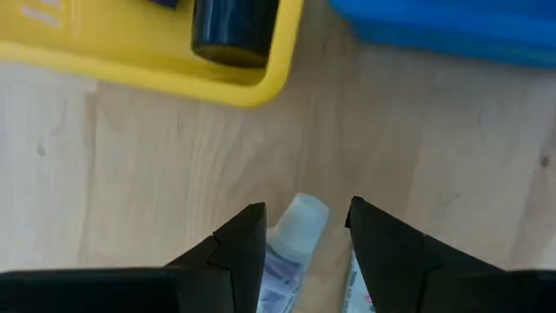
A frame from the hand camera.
Would the white cap @ (301, 223) go between two walls 4 centimetres apart? (Y/N) -> Y
